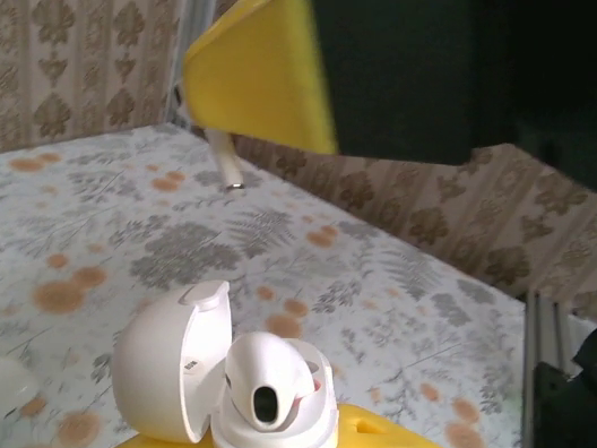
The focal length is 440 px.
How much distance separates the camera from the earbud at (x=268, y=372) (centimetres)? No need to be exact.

6 cm

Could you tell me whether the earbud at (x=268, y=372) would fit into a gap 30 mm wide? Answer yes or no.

yes

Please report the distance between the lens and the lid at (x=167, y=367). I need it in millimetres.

64 mm

